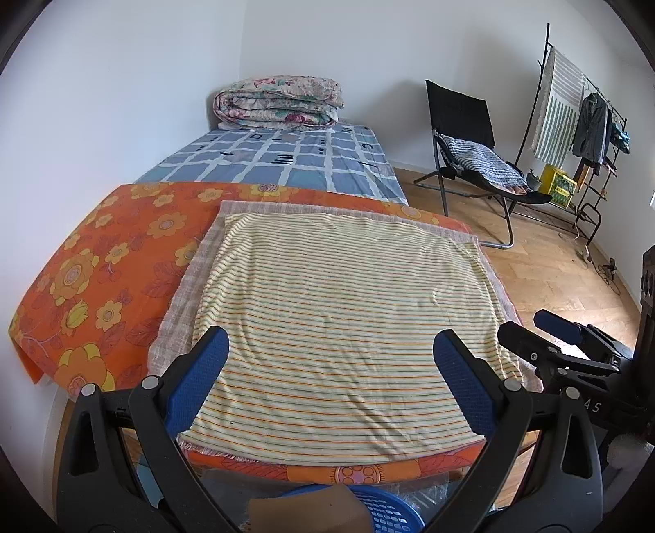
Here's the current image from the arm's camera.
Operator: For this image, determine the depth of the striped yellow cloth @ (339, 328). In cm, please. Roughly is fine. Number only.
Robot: 35
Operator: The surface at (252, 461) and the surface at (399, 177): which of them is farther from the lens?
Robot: surface at (399, 177)
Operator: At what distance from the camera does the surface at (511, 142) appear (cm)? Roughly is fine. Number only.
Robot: 154
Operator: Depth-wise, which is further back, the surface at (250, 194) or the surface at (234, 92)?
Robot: surface at (234, 92)
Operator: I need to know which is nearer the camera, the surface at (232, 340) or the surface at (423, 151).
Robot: surface at (232, 340)
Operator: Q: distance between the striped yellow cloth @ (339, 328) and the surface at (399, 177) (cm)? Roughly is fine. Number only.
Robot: 159
